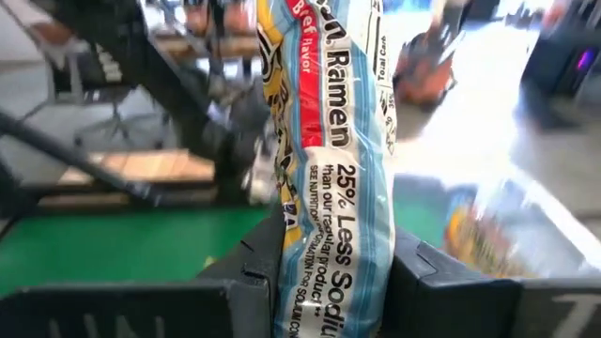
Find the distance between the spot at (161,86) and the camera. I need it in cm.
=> 35.0 centimetres
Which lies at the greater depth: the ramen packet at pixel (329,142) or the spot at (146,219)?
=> The spot at (146,219)
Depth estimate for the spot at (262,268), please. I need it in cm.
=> 6.3 centimetres
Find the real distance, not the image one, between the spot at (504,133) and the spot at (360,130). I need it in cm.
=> 265.7 centimetres
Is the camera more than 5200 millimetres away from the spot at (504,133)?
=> No
